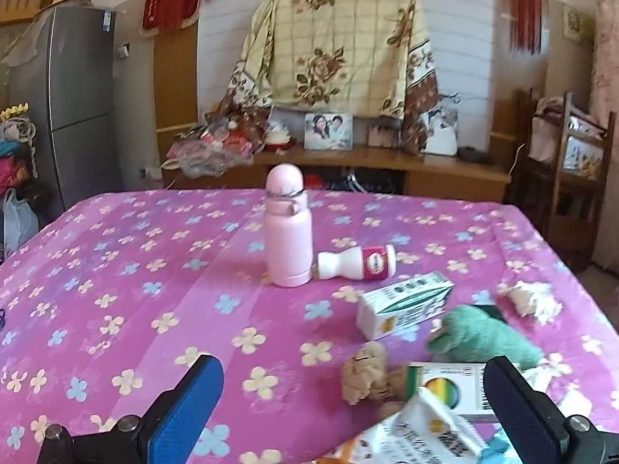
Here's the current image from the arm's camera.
What width must the gripper clear to close on the bottle @ <286, 219>? (Unit: cm) Tell me briefly.
Answer: roughly 6.3 cm
how far between the teal cloth @ <469, 336> and the bottle @ <286, 219>
(Unit: cm) Answer in a sentence.
Answer: It comes to 25.5 cm.
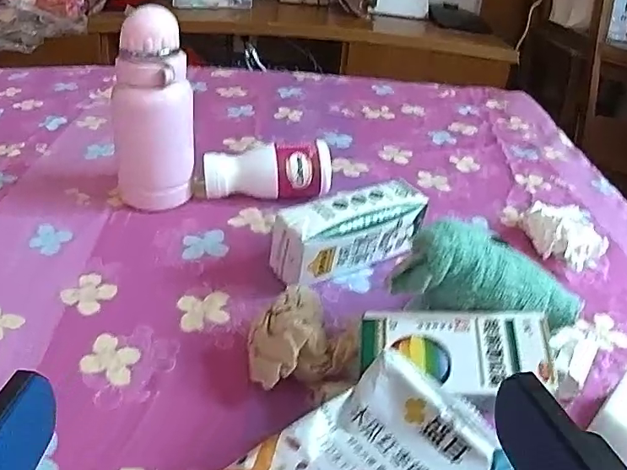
how far between the white tissue @ <560, 232> and the bottle @ <153, 91>
(Unit: cm) Answer in a sentence.
Answer: It comes to 35.6 cm.
